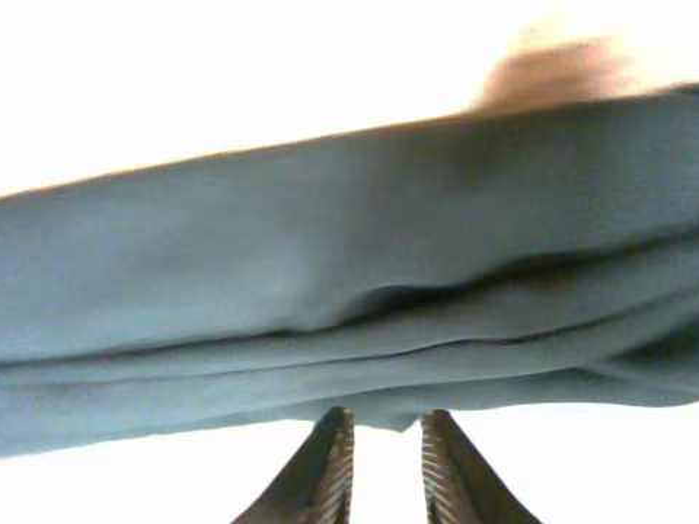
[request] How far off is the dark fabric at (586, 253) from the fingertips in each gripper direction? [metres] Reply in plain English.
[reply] The hand-frame displacement from the fingertips to the dark fabric at (586, 253) is 0.066 m right, 0.008 m up and 0.071 m forward.
